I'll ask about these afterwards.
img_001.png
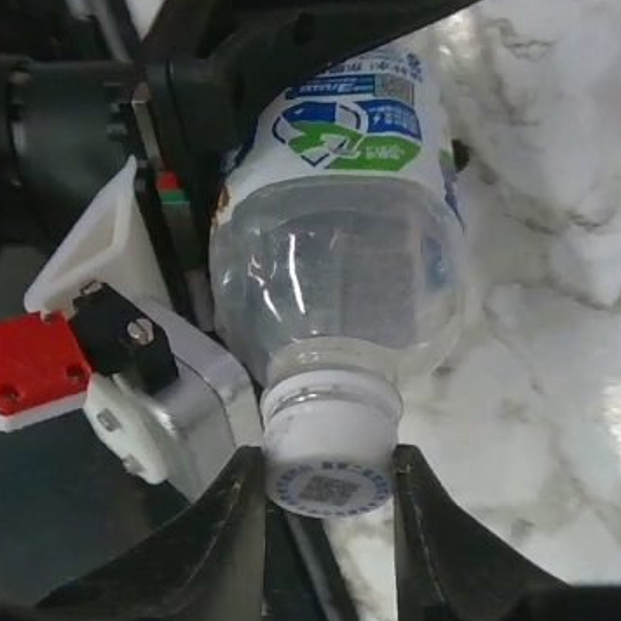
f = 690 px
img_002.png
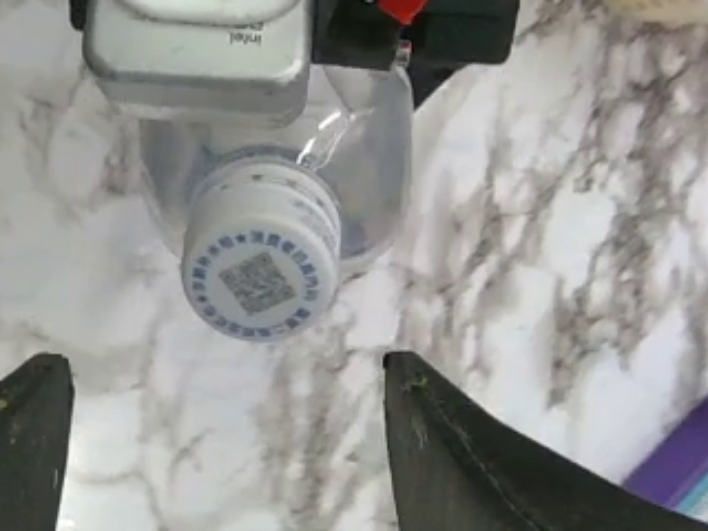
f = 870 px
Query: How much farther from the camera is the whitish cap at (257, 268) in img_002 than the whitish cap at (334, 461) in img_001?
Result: 25 millimetres
